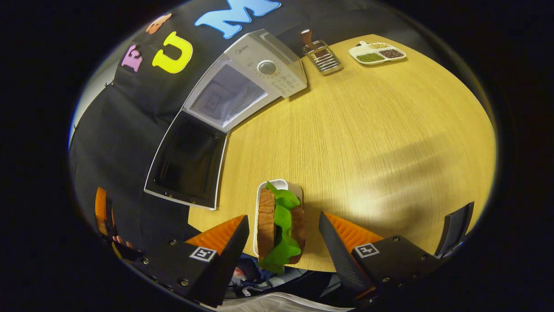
(1) I need to know if the table @ [375, 141] is closer than 14 cm to the camera.
Options: No | Yes
Solution: No
(2) Could you check which is nearer to the camera, the spot at pixel [219, 90] or the small white tray @ [280, 184]?
Options: the small white tray @ [280, 184] | the spot at pixel [219, 90]
Solution: the small white tray @ [280, 184]
(3) Answer this for the image: the spot at pixel [266, 88] closer to the camera than the spot at pixel [246, 228]?
Options: Yes | No
Solution: No
(4) How far from the table @ [375, 141] is the small white tray @ [280, 184]?
Options: 31.1 cm | 17.6 cm
Solution: 17.6 cm
(5) How far apart are the spot at pixel [266, 88] and the spot at pixel [370, 200] in real space, point to point?
Options: 18.0 cm | 39.3 cm
Solution: 39.3 cm
